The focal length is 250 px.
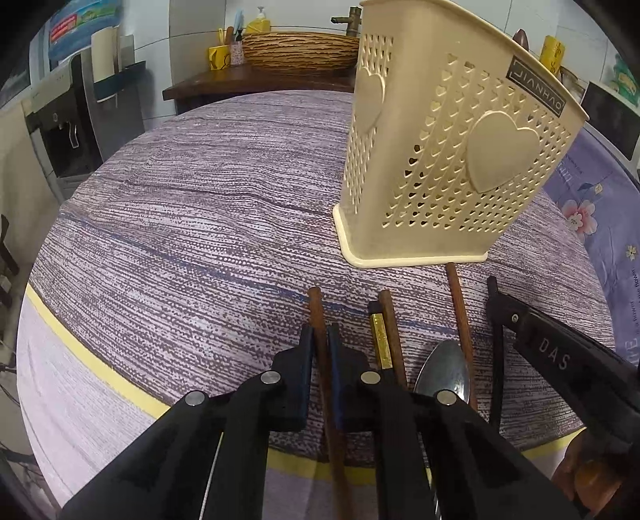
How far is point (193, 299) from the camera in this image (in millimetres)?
132

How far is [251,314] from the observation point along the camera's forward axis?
5.23 inches

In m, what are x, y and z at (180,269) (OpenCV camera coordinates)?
(-0.092, 0.001, 0.143)

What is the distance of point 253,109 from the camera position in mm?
317

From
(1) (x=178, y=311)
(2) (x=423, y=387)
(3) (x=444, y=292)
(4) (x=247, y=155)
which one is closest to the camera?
(2) (x=423, y=387)

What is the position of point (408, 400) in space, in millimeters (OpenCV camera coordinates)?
(27, 41, 64)

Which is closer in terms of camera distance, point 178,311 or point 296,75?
point 178,311

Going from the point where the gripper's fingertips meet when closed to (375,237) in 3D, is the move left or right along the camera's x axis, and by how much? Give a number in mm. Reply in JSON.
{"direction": "right", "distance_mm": 32}

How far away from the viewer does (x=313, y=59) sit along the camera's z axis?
475 millimetres

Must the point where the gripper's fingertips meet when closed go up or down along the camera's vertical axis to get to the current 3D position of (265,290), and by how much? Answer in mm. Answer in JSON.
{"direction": "up", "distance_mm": 22}

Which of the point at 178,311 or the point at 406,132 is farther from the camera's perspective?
the point at 178,311

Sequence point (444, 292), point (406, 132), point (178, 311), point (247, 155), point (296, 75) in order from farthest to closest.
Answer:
point (296, 75) → point (247, 155) → point (444, 292) → point (178, 311) → point (406, 132)

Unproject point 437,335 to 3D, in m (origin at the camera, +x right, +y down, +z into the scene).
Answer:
(0.073, 0.041, 0.136)

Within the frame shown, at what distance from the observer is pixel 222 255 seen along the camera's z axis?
0.501 ft

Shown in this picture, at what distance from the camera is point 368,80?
0.296 feet

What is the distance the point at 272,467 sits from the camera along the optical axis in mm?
86

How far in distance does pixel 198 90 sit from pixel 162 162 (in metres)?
0.511

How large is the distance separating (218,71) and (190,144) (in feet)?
2.247

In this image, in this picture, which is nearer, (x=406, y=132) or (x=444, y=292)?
(x=406, y=132)

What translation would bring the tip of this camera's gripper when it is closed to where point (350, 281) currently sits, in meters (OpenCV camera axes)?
(0.019, -0.027, 0.022)

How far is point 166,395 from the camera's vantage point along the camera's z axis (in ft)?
0.322

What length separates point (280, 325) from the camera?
13.1cm

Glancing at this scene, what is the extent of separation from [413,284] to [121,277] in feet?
0.670

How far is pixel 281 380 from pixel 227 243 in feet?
0.361

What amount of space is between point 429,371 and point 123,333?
178mm

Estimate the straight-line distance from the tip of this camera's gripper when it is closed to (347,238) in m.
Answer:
0.066

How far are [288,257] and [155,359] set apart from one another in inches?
4.12
